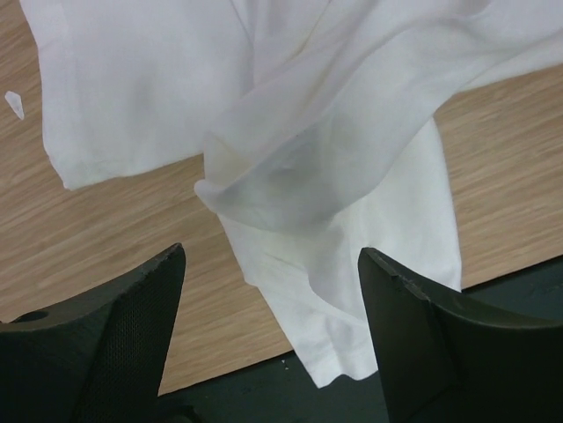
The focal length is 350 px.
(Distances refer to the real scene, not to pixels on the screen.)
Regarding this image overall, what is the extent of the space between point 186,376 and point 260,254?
118 mm

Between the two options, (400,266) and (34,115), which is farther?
(34,115)

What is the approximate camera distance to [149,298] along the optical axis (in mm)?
108

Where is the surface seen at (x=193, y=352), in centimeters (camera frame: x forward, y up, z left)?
(25.0, -10.1, 6.5)

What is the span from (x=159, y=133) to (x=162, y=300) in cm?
11.6

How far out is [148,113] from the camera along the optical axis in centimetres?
19.8

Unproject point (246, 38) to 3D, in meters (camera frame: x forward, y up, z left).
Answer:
(0.183, 0.093, 0.019)

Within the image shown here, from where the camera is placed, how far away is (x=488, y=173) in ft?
0.648

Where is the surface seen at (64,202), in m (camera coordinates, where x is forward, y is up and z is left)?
(0.219, 0.007, 0.139)

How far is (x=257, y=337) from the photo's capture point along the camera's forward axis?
243mm

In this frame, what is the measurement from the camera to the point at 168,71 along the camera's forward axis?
191mm

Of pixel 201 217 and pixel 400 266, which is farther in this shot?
pixel 201 217

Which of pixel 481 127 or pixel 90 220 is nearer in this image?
pixel 481 127

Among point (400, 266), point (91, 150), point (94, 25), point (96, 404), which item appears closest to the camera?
point (96, 404)

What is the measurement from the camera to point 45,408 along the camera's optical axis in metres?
0.063

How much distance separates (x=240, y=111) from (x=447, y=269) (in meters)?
0.150

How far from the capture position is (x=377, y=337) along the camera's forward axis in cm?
12.4

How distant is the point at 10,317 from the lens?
0.250m

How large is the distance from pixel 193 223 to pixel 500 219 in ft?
0.615

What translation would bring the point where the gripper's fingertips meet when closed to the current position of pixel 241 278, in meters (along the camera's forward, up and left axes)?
(0.079, -0.025, 0.024)

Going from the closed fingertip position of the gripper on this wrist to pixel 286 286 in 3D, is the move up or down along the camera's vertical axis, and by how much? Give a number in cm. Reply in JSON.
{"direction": "down", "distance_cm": 3.0}

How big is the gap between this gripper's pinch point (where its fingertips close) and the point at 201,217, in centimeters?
8.4

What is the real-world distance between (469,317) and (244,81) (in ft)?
0.528

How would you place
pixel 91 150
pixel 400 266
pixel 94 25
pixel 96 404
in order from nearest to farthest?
pixel 96 404 → pixel 400 266 → pixel 94 25 → pixel 91 150

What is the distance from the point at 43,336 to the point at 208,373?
0.219 meters

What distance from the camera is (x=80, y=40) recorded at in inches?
7.40

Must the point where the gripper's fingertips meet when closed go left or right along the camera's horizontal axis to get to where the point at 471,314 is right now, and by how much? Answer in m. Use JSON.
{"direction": "right", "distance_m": 0.047}
